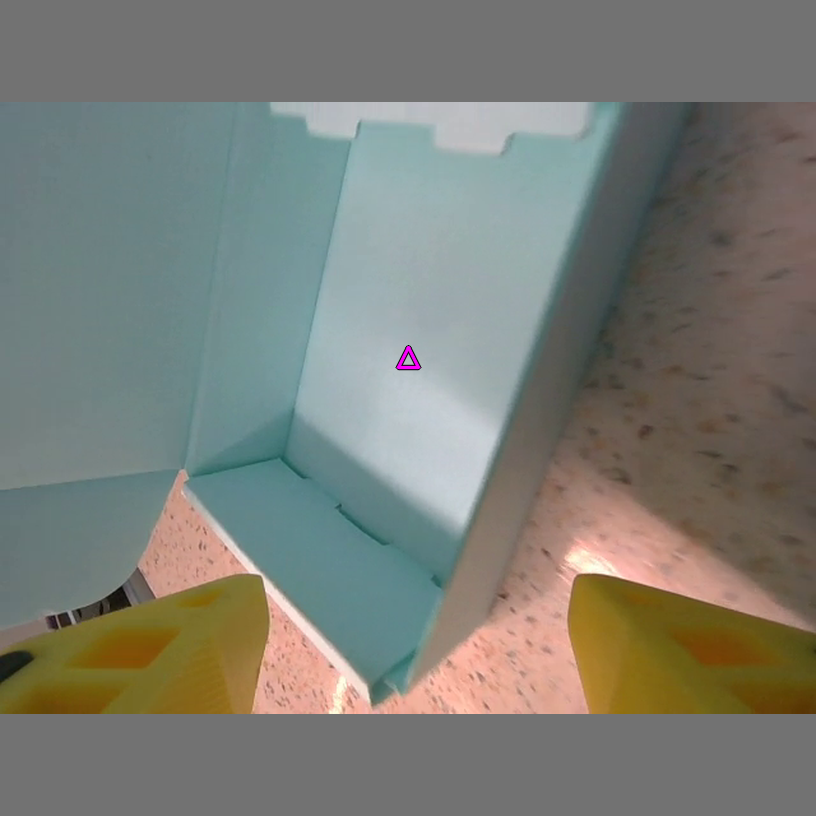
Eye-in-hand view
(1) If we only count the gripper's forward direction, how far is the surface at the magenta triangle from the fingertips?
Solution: ~77 millimetres
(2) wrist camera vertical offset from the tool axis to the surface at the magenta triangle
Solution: up by 19 millimetres
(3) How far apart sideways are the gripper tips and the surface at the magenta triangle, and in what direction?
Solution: left by 2 millimetres
